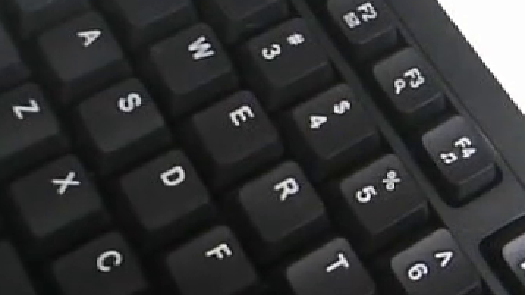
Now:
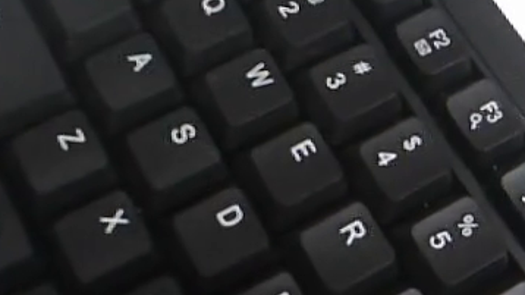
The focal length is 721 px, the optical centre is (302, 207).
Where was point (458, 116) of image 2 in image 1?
[383, 82]
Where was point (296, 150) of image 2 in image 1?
[235, 115]
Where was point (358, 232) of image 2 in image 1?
[291, 188]
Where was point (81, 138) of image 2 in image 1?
[35, 108]
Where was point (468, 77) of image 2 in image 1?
[393, 46]
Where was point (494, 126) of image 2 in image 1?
[417, 91]
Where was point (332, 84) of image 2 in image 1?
[268, 54]
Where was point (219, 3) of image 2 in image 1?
out of view
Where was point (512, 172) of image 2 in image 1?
[432, 131]
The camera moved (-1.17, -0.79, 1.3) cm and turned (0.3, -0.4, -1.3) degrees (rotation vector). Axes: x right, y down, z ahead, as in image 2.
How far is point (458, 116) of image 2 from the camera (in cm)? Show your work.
Same point in image 1: (383, 82)
Lens distortion: small
Corrected for the turn = (383, 82) rotated by (-0.3, 0.4, 1.3) degrees = (391, 88)
Shift in x = 391 - 458 = -67 px
Pixels from centre = 391 - 302 = 89 px
Depth = (focal length * move right - pixels from centre * move ahead) / shift = (721 * (-1.17) - 89 * 1.3) / (-67) = (-843.57 - 115.7) / (-67) = -959.27 / (-67) = 14.3 cm
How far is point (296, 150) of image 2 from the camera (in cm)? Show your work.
Same point in image 1: (235, 115)
Lens distortion: small
Corrected for the turn = (235, 115) rotated by (-0.3, 0.4, 1.3) degrees = (242, 117)
Shift in x = 242 - 296 = -54 px
Pixels from centre = 242 - 302 = -60 px
Depth = (focal length * move right - pixels from centre * move ahead) / shift = (721 * (-1.17) - (-60) * 1.3) / (-54) = (-843.57 - (-78)) / (-54) = -765.57 / (-54) = 14.2 cm
